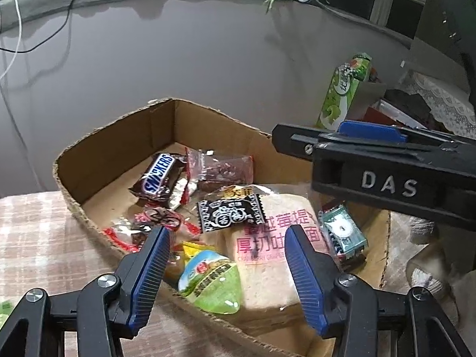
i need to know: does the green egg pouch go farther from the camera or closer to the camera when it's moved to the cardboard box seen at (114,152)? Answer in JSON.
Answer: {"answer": "farther"}
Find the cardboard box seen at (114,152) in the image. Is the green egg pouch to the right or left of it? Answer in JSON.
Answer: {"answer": "right"}
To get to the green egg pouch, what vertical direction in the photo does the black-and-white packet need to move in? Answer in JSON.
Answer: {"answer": "down"}
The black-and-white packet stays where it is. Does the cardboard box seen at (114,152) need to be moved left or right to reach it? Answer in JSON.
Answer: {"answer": "right"}
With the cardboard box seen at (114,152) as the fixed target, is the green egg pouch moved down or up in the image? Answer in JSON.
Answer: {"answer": "up"}
